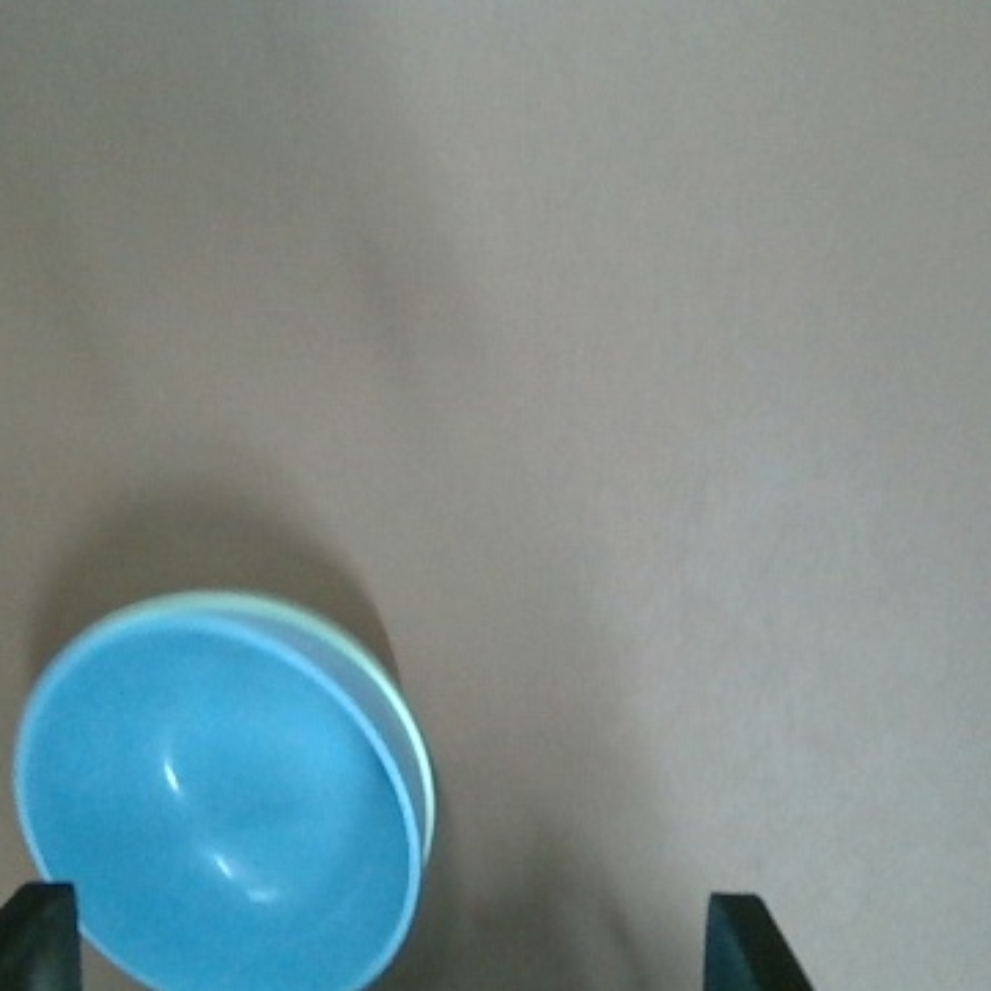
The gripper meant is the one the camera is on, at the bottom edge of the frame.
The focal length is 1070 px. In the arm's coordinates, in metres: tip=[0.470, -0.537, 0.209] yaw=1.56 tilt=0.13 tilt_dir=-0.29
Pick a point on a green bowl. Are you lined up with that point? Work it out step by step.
Green bowl: pixel (407, 761)
Going straight down, the gripper lands at: (453, 596)
Gap right in the image ≈ -0.015 m
Gap up in the image ≈ -0.044 m
Image right, in the arm's axes = (cos(yaw), sin(yaw)) = (cos(1.56), sin(1.56)) = (0.011, 1.000)
Image up, in the arm's axes = (-sin(yaw), cos(yaw)) = (-1.000, 0.011)
Move = gap right · image right + gap up · image up = -0.015 · (0.011, 1.000) + (-0.044) · (-1.000, 0.011) = (0.044, -0.015) m
Target = tip + move = (0.470, -0.537) + (0.044, -0.015) = (0.514, -0.552) m
Distance to move = √(0.044² + (-0.015)²) = 0.046 m
Lined up (within 0.02 m)? 0.046 ≥ 0.02, so no
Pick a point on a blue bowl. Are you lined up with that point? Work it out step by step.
Blue bowl: pixel (226, 830)
Going straight down, the gripper lands at: (453, 596)
Gap right in the image ≈ -0.081 m
Gap up in the image ≈ -0.081 m
Image right, in the arm's axes = (cos(yaw), sin(yaw)) = (cos(1.56), sin(1.56)) = (0.011, 1.000)
Image up, in the arm's axes = (-sin(yaw), cos(yaw)) = (-1.000, 0.011)
Move = gap right · image right + gap up · image up = -0.081 · (0.011, 1.000) + (-0.081) · (-1.000, 0.011) = (0.080, -0.082) m
Target = tip + move = (0.470, -0.537) + (0.080, -0.082) = (0.550, -0.619) m
Distance to move = √(0.080² + (-0.082)²) = 0.115 m
Lined up (within 0.02 m)? 0.115 ≥ 0.02, so no
